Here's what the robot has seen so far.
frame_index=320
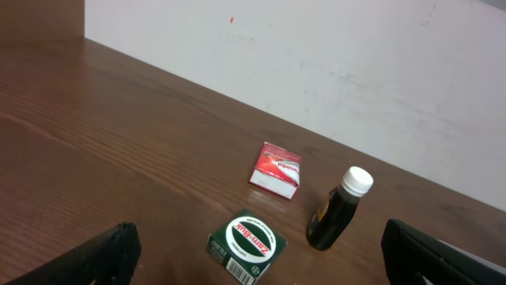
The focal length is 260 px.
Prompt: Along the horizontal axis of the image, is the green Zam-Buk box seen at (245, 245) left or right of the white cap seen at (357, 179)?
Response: left

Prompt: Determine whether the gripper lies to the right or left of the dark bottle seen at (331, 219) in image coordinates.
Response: left

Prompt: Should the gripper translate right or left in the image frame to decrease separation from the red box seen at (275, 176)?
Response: right

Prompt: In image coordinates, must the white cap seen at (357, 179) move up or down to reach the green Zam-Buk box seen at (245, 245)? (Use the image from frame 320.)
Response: down

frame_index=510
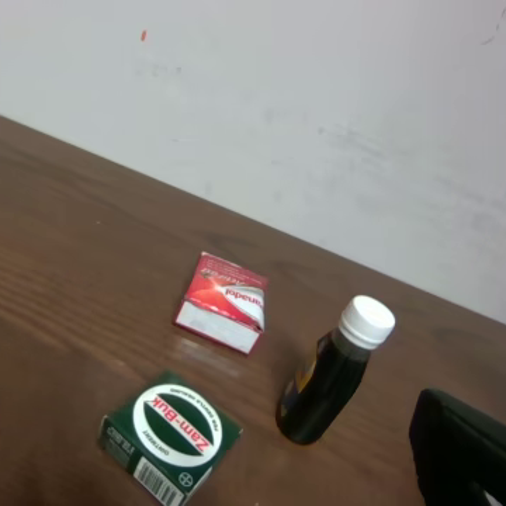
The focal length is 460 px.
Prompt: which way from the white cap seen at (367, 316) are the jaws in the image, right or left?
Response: left

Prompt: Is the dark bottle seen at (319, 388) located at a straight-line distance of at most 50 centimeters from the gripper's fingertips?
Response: yes

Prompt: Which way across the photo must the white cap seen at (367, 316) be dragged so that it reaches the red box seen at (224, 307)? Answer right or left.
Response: left

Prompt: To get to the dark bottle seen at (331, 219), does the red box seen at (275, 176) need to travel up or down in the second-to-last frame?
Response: down

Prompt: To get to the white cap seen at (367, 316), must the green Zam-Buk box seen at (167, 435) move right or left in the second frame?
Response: right

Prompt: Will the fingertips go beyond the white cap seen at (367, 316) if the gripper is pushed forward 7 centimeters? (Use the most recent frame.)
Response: no

